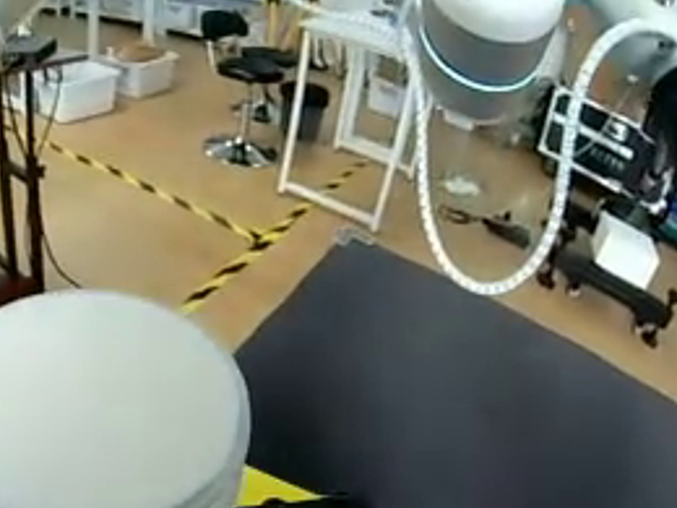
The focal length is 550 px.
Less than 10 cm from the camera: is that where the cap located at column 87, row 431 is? Yes
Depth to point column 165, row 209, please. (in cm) 198.4 cm
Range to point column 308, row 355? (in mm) 441 mm
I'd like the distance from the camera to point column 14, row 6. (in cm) 40.6 cm
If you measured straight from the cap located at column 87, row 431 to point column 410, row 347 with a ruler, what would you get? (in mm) 432 mm
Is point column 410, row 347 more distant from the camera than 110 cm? No
